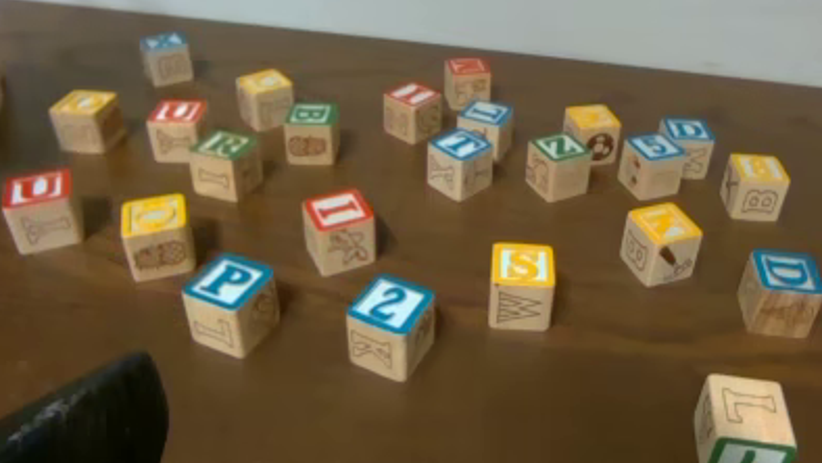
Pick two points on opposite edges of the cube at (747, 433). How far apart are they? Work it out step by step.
Actual size ~ 3.6 cm
Opposite edges: (695, 428), (793, 439)
Size in the image = sqrt((793 - 695)**2 + (439 - 428)**2) = 99 px
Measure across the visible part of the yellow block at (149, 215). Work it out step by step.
Actual size ~ 2.9 cm
Opposite edges: (124, 220), (183, 210)
Size in the image = sqrt((183 - 124)**2 + (220 - 210)**2) = 60 px
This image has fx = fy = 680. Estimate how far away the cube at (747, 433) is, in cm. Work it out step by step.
Distance = focal length * actual size / size in the image = 680 * 3.6 / 99 = 24.7 cm
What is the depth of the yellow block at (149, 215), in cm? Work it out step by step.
Distance = focal length * actual size / size in the image = 680 * 2.9 / 60 = 32.9 cm
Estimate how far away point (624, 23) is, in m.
0.595
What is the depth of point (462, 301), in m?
0.345
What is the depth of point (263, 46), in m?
0.600
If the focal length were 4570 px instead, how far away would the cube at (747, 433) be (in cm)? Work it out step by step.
Distance = focal length * actual size / size in the image = 4570 * 3.6 / 99 = 166.2 cm
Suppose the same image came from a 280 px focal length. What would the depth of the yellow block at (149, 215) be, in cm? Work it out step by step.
Distance = focal length * actual size / size in the image = 280 * 2.9 / 60 = 13.5 cm
